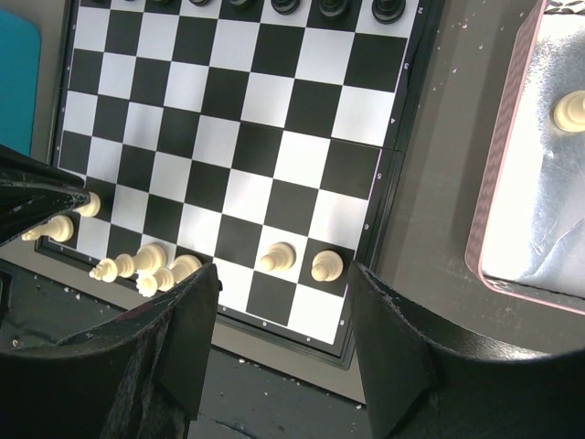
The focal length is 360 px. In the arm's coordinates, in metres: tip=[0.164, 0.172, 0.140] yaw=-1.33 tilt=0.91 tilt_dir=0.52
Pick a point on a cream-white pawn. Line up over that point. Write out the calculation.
Cream-white pawn: at (327, 262)
Spot straight below the gripper: (335, 250)
Offset right in the picture ≈ -0.003 m
Offset up in the picture ≈ -0.008 m
Picture right, in the arm's axes = (cos(yaw), sin(yaw)) = (cos(-1.33), sin(-1.33)) = (0.238, -0.971)
Picture up, in the arm's axes = (-sin(yaw), cos(yaw)) = (0.971, 0.238)
Move = offset right × picture right + offset up × picture up = -0.003 × (0.238, -0.971) + (-0.008) × (0.971, 0.238) = (-0.008, 0.001) m
Target = tip + move = (0.164, 0.172) + (-0.008, 0.001) = (0.156, 0.173) m
Length of the move = √((-0.008)² + 0.001²) = 0.008 m
Already lined up (within 0.02 m)? 0.008 < 0.02, so yes
